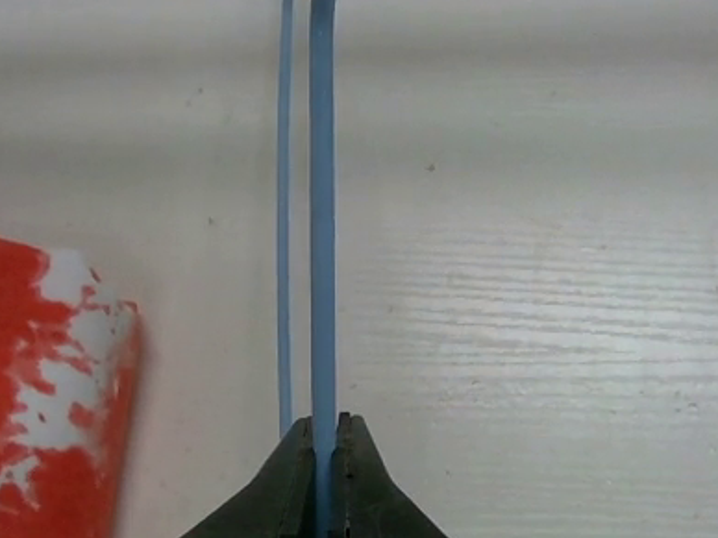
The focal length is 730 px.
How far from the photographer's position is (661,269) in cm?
25.6

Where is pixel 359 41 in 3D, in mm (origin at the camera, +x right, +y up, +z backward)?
(0, 91, -304)

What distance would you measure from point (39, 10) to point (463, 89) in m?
0.190

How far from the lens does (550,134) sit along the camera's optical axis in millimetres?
279

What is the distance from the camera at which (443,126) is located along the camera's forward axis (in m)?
0.286

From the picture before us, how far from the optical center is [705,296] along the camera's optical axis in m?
0.251

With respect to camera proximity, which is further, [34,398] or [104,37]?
[104,37]

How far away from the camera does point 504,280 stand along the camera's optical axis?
0.858 feet

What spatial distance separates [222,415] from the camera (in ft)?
0.843

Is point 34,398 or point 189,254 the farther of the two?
point 189,254

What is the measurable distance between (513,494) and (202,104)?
193 mm

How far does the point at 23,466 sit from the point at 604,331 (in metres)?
0.191

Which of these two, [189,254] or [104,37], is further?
[104,37]

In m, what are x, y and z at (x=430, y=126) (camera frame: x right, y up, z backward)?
(0.027, 0.054, -0.286)

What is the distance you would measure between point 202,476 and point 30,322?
7.8cm

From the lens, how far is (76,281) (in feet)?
0.738

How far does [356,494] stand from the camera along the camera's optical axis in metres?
0.098

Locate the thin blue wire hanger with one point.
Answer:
[322,169]
